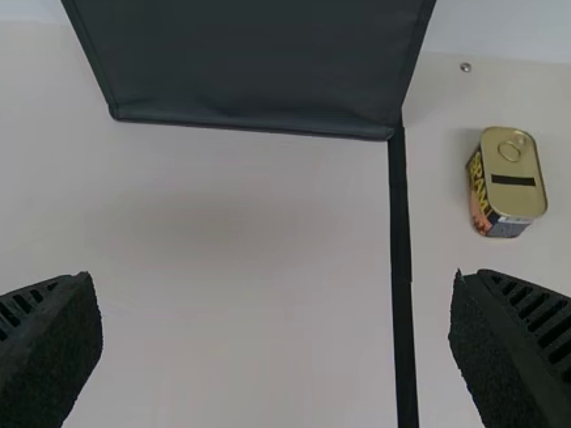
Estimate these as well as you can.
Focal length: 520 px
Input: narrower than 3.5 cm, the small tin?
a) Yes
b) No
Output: b) No
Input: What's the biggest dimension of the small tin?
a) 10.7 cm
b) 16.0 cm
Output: a) 10.7 cm
